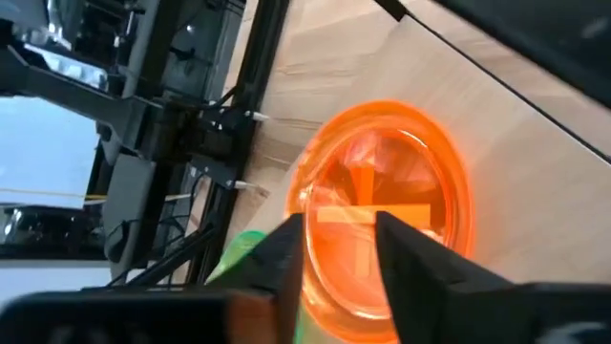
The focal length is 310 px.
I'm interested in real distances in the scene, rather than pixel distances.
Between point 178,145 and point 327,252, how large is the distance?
0.30 metres

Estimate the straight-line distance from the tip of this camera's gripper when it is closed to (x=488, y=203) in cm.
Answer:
9.5

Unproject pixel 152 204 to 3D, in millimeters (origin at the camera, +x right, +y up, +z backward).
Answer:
(-385, -74, -747)

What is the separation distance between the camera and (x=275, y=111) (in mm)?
443

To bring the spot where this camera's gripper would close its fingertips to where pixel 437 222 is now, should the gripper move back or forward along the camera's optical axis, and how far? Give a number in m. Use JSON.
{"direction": "forward", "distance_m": 0.066}

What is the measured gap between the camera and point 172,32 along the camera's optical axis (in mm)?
691

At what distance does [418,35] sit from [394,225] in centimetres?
17.3

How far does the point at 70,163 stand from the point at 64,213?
0.44 meters

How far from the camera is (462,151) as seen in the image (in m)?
0.17

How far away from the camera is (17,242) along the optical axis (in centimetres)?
240.2

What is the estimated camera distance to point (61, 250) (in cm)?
258.0

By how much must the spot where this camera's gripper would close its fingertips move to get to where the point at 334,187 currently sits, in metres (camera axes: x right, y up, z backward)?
(0.008, 0.007, -0.132)

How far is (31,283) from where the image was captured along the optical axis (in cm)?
238.7

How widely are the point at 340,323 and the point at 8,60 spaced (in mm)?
514

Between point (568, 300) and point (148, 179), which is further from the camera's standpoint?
point (148, 179)

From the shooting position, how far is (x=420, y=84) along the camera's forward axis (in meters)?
0.21

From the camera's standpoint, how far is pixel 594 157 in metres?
0.13

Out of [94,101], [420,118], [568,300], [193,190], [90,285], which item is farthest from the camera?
[90,285]

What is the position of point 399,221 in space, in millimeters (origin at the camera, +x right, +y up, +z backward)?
(27, -15, -96)

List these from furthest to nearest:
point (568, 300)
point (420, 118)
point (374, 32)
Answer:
point (374, 32), point (420, 118), point (568, 300)

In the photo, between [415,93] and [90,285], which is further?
[90,285]

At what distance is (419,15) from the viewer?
10.86 inches

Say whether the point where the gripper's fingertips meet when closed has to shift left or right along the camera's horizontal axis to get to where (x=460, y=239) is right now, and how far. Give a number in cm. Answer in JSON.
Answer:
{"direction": "right", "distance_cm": 6.9}

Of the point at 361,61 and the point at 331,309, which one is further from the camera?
the point at 361,61

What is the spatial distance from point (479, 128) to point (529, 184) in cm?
4.0

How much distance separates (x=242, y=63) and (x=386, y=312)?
45.8 centimetres

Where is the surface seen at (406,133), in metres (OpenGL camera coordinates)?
(0.061, 0.026, -0.200)
